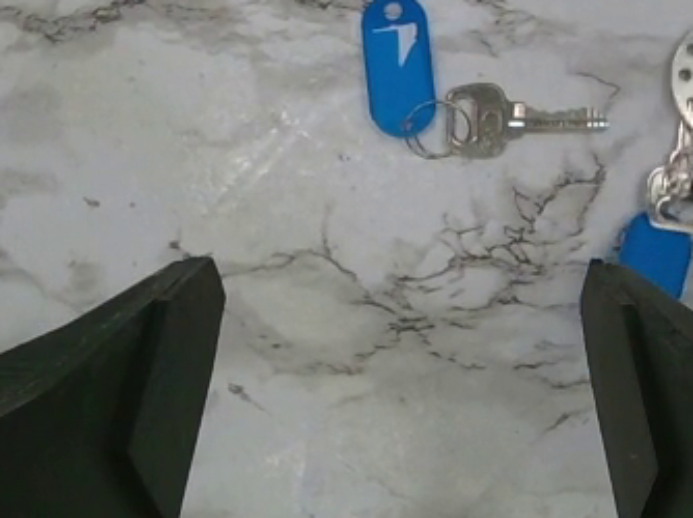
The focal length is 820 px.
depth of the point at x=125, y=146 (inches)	11.4
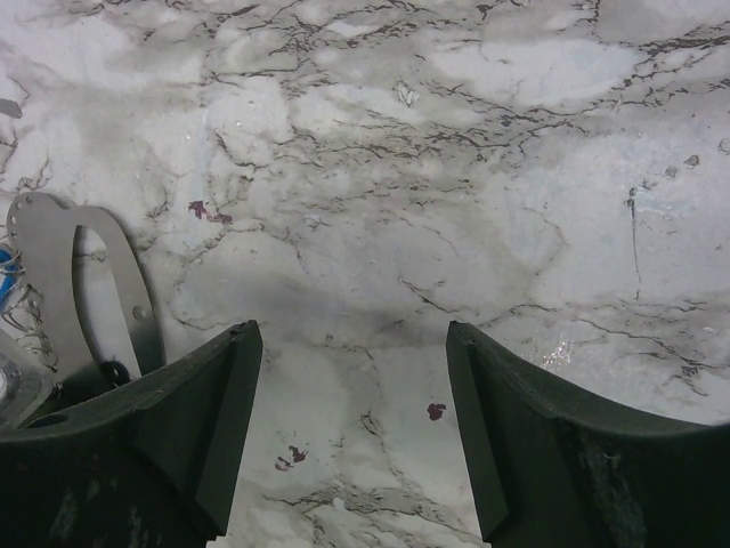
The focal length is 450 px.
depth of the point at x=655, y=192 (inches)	6.6
